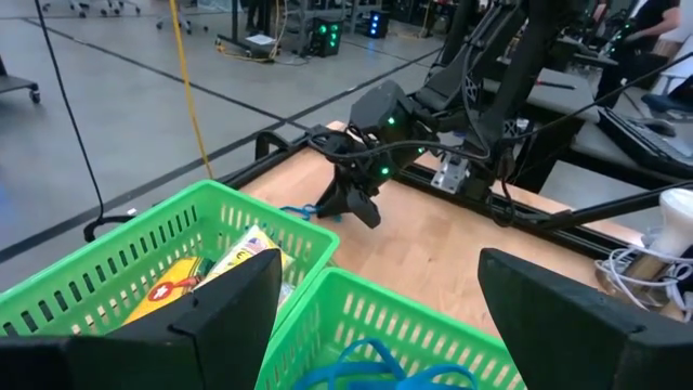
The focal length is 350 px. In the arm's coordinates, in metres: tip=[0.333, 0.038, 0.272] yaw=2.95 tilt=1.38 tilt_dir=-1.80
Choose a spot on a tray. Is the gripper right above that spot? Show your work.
Tray: at (217, 217)
Spot straight below the gripper: below the image
Gap right in the image ≈ -0.090 m
Gap up in the image ≈ 0.128 m
Image right, in the arm's axes = (cos(yaw), sin(yaw)) = (cos(2.95), sin(2.95)) = (-0.982, 0.190)
Image up, in the arm's axes = (-sin(yaw), cos(yaw)) = (-0.190, -0.982)
Move = gap right × image right + gap up × image up = -0.090 × (-0.982, 0.190) + 0.128 × (-0.190, -0.982) = (0.064, -0.143) m
Goal = tip + move = (0.333, 0.038) + (0.064, -0.143) = (0.397, -0.105) m
Length of the move = √(0.064² + (-0.143)²) = 0.157 m
Lined up (within 0.02 m)? 0.157 ≥ 0.02, so no
